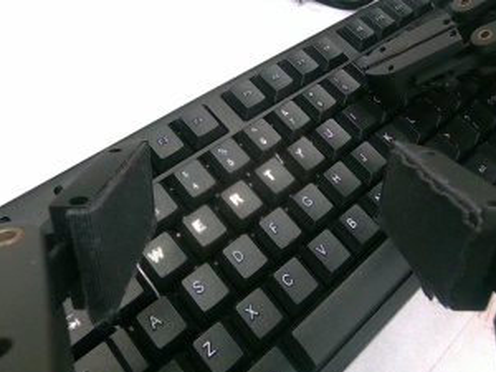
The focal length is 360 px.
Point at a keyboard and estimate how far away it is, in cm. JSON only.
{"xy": [273, 281], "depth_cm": 13.5}
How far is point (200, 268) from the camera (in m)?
0.13
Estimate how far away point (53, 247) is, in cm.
7.5
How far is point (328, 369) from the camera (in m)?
0.13
